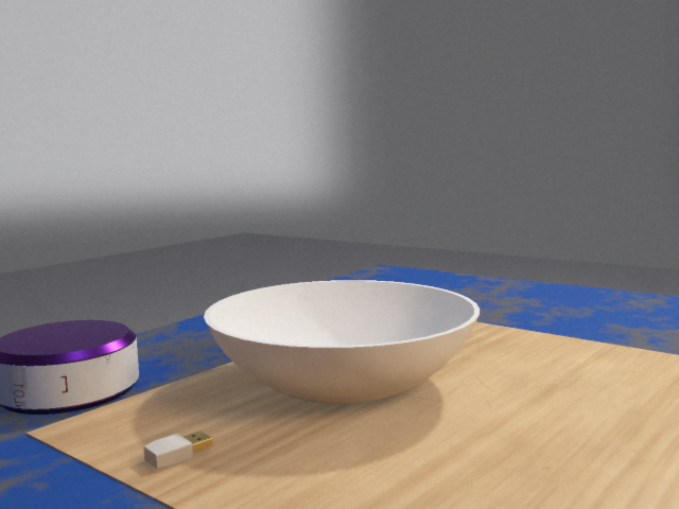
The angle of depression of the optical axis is 9 deg.
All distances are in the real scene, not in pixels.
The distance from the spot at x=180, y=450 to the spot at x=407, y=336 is 7.5 in.
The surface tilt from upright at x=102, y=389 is 0 deg.
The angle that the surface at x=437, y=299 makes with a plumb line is 22 deg.
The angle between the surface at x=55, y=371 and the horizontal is 90 deg.
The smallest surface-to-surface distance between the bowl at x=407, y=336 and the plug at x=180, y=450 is 1.7 in.
